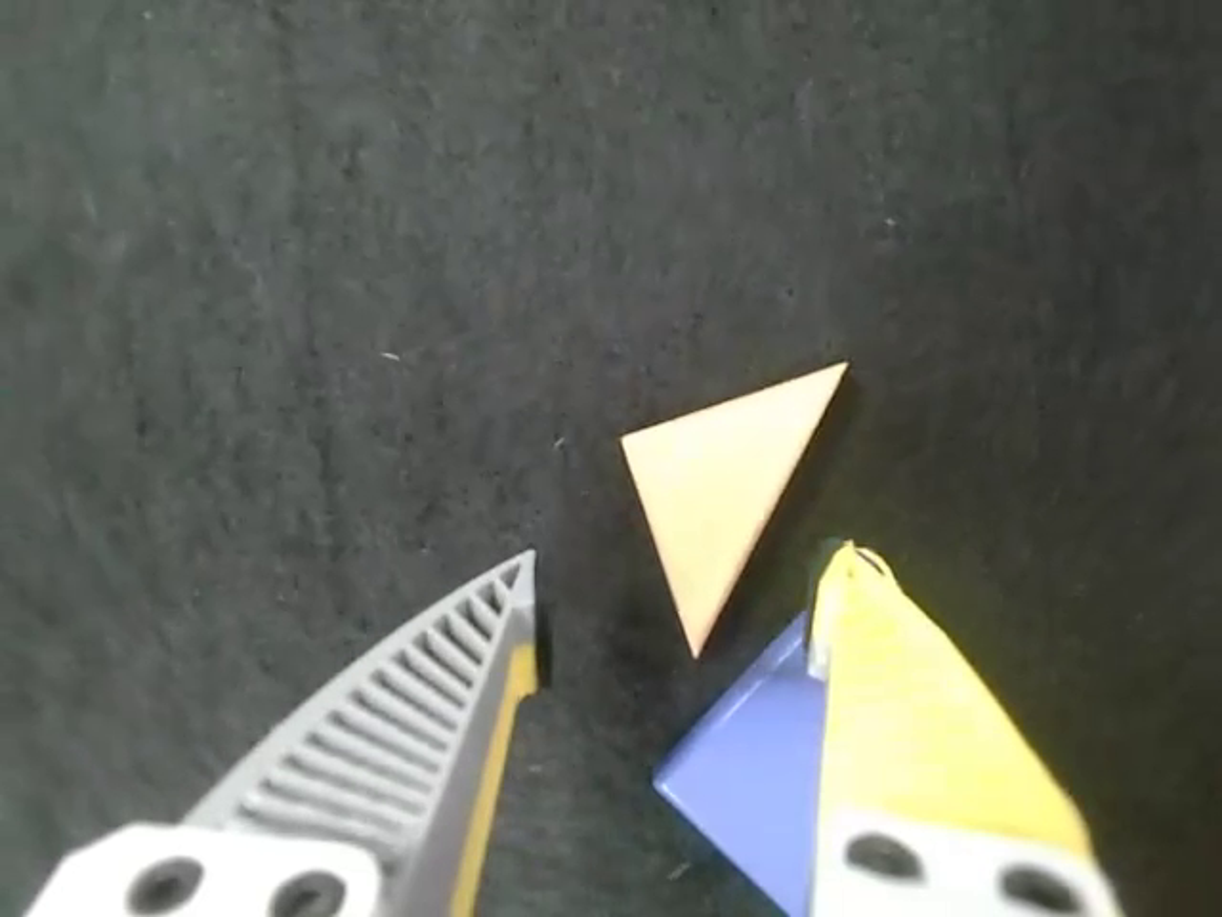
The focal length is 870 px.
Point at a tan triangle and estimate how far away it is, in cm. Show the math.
Position in the image: (736, 467)
Opposite edges: (627, 435), (772, 511)
Span in pixels = √((772 - 627)² + (511 - 435)²) = 164 px
Physical span ≈ 2.4 cm
Depth = focal length · physical span / span in pixels = 870 · 2.4 / 164 = 12.7 cm
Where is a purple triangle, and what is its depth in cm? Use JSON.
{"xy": [751, 780], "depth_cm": 12.4}
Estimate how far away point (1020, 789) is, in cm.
8.1
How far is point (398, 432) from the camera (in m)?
0.137
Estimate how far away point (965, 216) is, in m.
0.125
